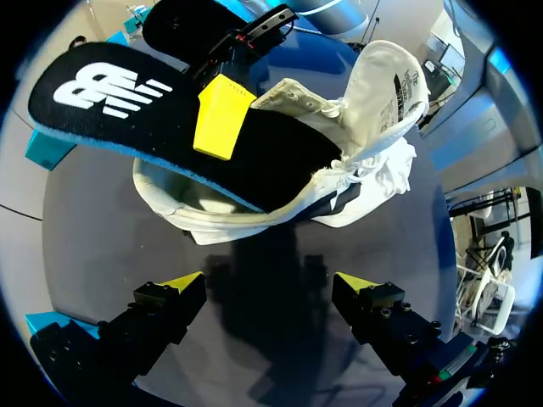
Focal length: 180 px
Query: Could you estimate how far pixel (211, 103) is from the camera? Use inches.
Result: The depth is 2.7 inches.
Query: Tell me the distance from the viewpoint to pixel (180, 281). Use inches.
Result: 3.1 inches.
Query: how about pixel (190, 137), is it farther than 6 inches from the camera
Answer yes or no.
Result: No
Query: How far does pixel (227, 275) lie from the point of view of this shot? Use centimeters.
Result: 18.2 centimeters, roughly.
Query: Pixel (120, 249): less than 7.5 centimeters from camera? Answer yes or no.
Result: No
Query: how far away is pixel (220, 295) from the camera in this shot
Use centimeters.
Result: 17.7 centimeters, roughly.
